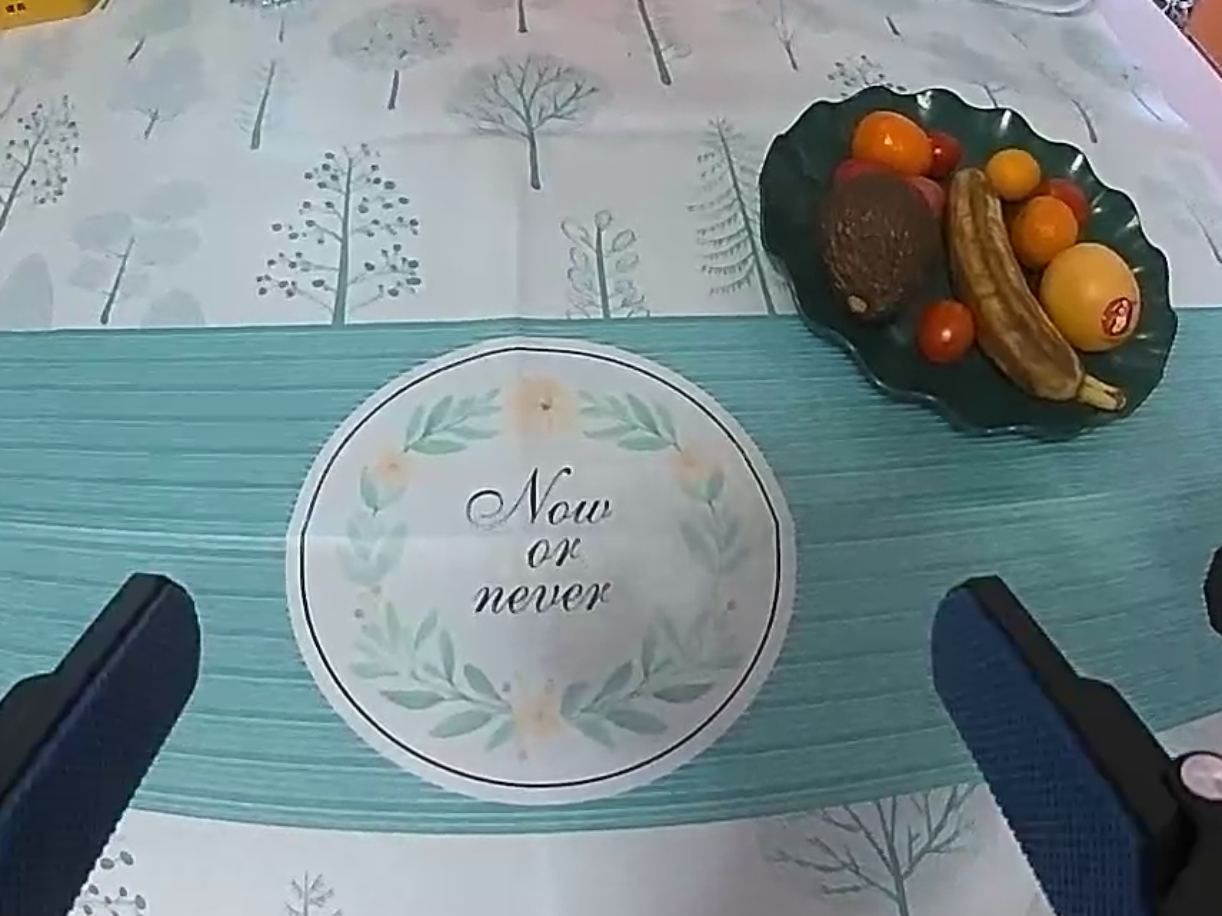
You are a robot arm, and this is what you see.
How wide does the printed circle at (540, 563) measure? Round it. 21 cm.
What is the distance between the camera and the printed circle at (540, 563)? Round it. 34 cm.
